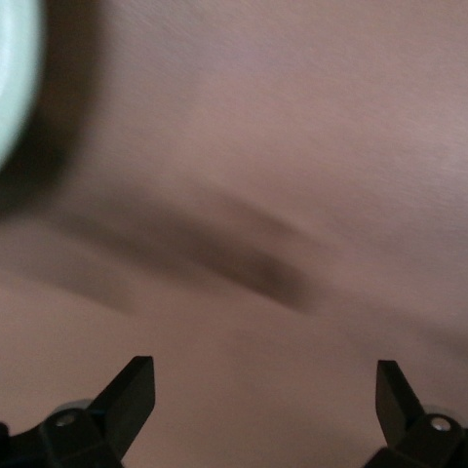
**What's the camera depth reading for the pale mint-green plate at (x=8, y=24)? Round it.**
about 13 cm

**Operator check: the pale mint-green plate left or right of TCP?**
left

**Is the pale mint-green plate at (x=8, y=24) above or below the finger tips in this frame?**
above

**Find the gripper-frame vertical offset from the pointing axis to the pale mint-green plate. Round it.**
up: 14 cm

